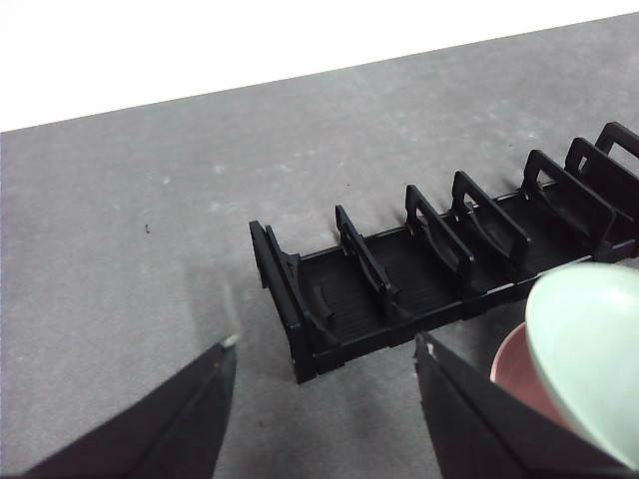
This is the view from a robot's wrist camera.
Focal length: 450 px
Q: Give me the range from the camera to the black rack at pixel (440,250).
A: 42.4 cm
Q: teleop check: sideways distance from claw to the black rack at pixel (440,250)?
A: 10.5 cm to the right
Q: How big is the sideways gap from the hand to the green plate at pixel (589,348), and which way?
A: 17.1 cm to the right
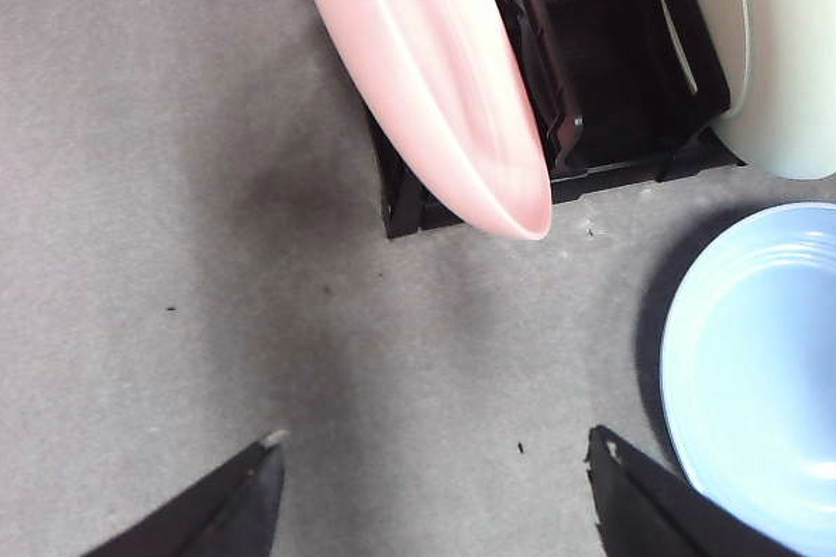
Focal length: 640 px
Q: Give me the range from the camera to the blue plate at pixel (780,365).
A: 34.6 cm
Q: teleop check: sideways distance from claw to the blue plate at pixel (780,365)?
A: 18.3 cm to the right
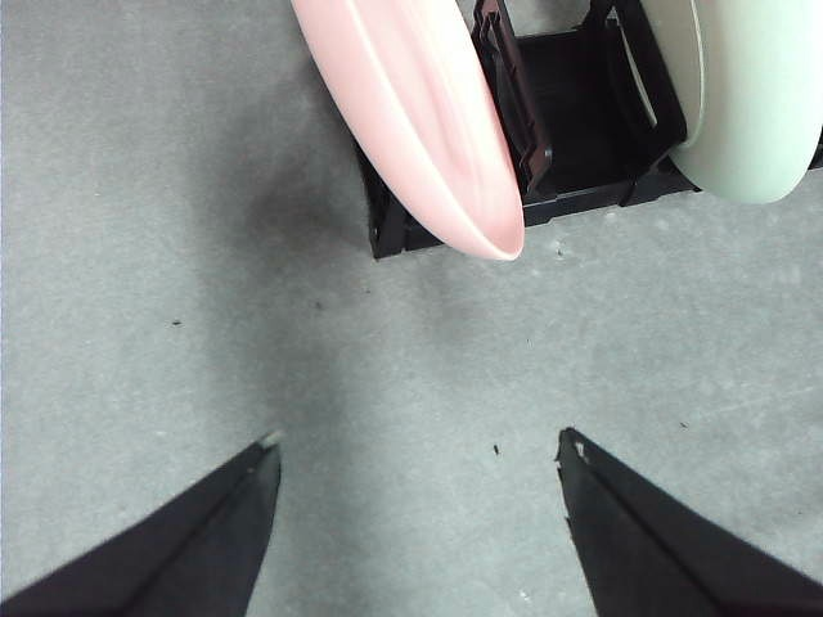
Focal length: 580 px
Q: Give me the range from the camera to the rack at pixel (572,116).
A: 36.7 cm
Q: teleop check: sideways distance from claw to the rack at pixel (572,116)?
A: 9.4 cm to the right
